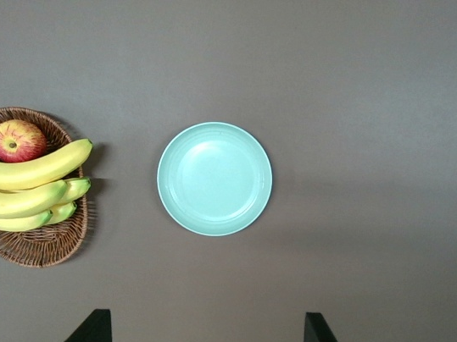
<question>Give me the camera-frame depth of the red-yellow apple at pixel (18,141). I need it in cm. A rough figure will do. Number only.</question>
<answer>51</answer>
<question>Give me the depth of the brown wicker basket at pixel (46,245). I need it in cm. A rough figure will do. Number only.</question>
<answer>60</answer>
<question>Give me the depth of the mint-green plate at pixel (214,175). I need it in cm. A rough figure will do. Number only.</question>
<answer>59</answer>
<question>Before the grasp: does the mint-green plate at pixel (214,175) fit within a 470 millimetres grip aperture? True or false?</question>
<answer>True</answer>
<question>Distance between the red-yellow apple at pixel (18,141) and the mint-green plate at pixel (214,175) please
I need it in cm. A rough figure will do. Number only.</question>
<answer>31</answer>
